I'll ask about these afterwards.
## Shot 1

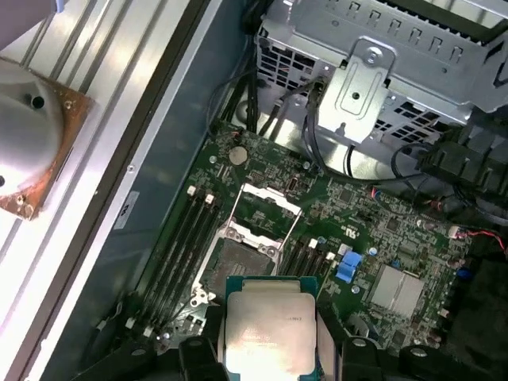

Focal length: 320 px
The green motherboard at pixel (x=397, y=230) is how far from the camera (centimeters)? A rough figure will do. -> About 33 centimeters
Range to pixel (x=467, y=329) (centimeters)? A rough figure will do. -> About 28 centimeters
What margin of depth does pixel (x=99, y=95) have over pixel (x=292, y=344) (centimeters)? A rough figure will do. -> About 22 centimeters
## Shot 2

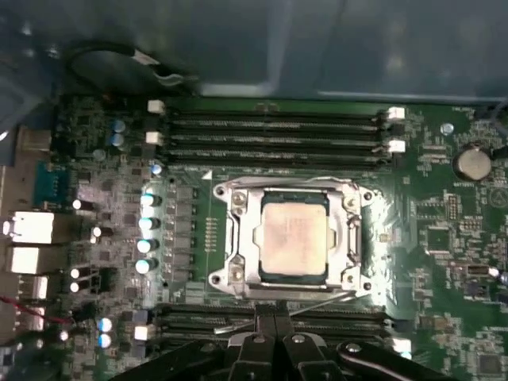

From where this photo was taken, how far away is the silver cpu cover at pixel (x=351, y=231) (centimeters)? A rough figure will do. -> About 19 centimeters
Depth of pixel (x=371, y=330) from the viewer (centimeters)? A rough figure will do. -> About 19 centimeters
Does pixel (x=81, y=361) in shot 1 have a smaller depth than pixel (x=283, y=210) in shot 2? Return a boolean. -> False
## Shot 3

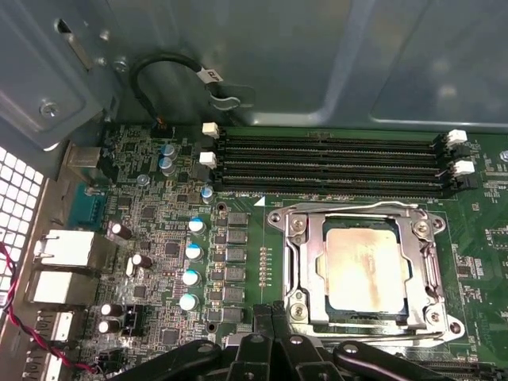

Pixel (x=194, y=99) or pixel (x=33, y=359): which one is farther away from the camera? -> Pixel (x=194, y=99)
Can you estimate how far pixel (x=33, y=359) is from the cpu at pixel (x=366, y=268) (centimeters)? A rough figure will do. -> About 17 centimeters
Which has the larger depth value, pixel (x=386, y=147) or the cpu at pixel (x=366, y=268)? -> Pixel (x=386, y=147)
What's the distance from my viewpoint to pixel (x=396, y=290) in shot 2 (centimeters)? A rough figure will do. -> About 19 centimeters
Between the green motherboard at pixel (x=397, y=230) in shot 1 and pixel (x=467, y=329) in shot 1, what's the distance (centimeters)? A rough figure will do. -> About 11 centimeters
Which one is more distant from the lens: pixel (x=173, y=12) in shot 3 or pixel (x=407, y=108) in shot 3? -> Pixel (x=407, y=108) in shot 3
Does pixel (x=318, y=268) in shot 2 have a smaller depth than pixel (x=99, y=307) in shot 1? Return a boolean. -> True
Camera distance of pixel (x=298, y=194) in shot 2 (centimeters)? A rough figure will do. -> About 20 centimeters
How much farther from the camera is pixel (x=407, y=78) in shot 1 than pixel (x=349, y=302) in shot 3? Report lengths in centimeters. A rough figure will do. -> 10 centimeters
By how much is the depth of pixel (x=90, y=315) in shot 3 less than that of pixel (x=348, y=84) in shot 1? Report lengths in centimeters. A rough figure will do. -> 10 centimeters
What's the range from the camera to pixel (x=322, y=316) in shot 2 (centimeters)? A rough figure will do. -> About 19 centimeters
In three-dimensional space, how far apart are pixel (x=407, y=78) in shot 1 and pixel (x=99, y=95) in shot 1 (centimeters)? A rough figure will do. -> About 33 centimeters
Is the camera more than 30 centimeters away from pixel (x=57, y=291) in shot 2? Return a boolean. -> False
